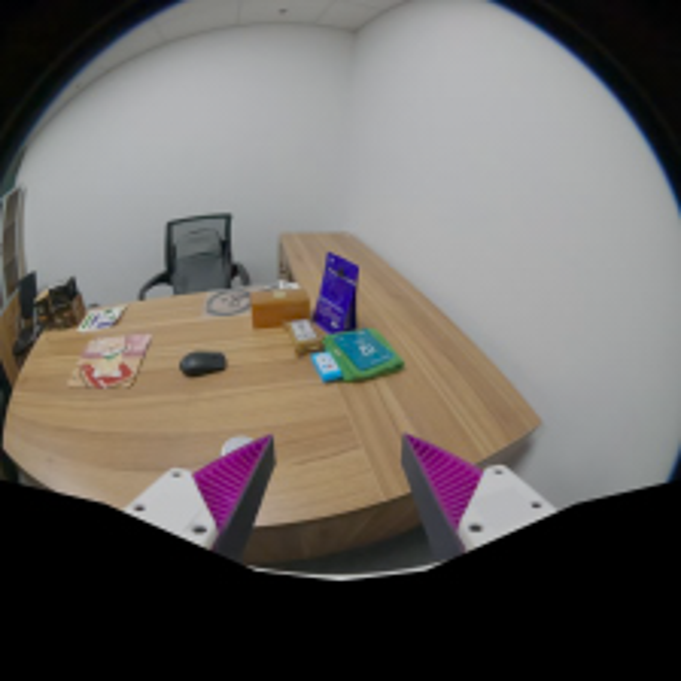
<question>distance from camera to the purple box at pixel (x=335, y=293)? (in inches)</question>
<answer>The purple box at pixel (x=335, y=293) sits about 26.0 inches away.</answer>
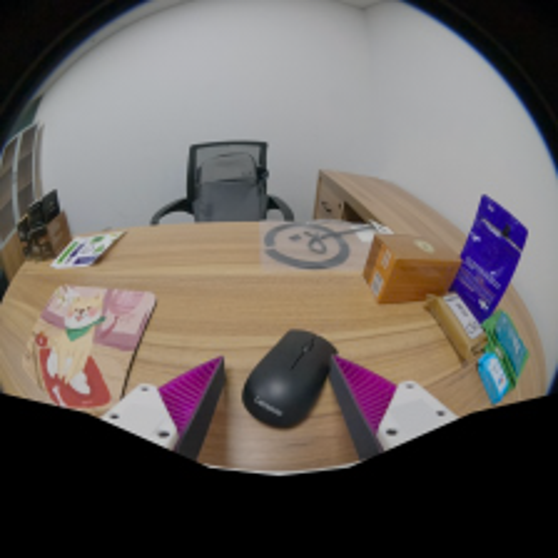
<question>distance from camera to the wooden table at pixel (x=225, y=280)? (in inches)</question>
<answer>The wooden table at pixel (x=225, y=280) sits about 11.8 inches away.</answer>
